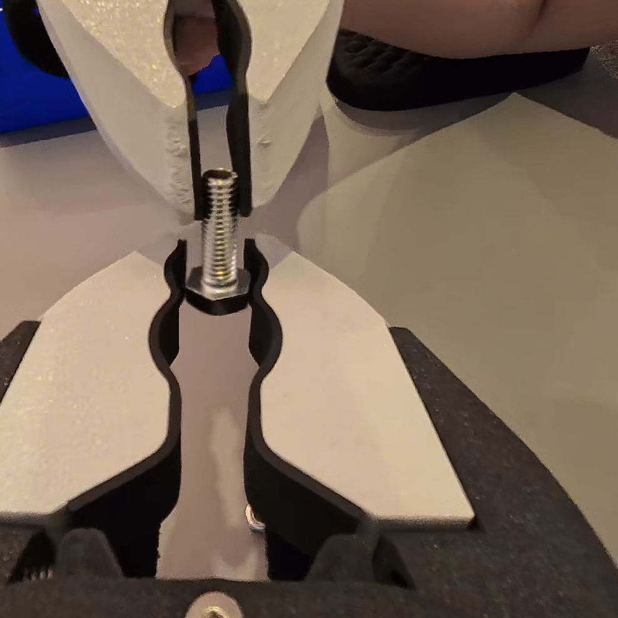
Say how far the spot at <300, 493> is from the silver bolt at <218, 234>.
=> ~5 centimeters.
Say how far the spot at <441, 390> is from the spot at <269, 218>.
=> ~25 centimeters.
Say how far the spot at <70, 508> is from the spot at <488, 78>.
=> ~39 centimeters.
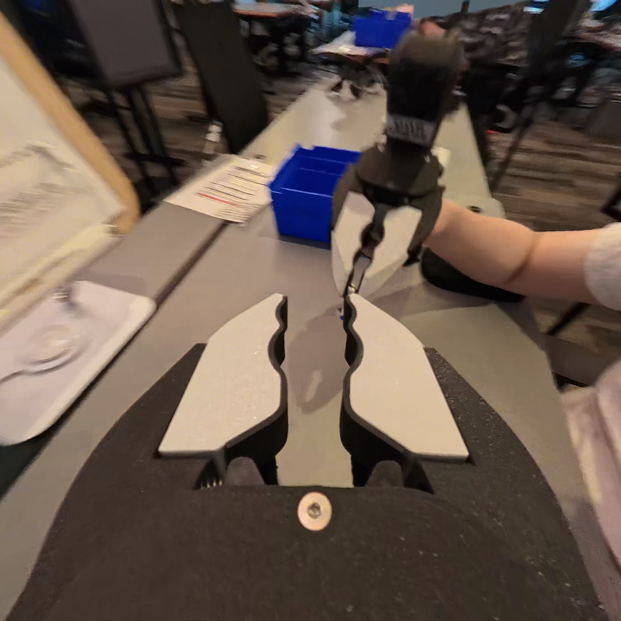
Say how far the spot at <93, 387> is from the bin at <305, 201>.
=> ~41 centimeters.
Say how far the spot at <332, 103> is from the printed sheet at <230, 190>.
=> ~96 centimeters.
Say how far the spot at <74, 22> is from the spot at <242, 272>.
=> ~65 centimeters.
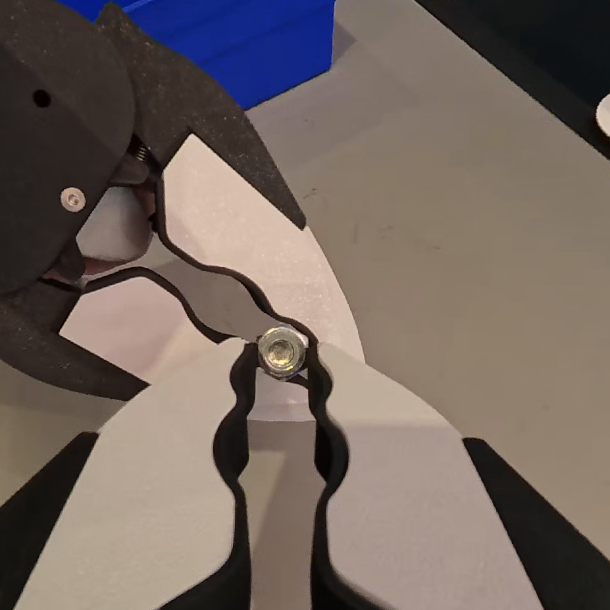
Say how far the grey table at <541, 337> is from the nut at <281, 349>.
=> ~21 centimeters.
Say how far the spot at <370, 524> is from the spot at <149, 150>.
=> ~11 centimeters.
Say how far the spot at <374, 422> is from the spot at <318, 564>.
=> ~3 centimeters.
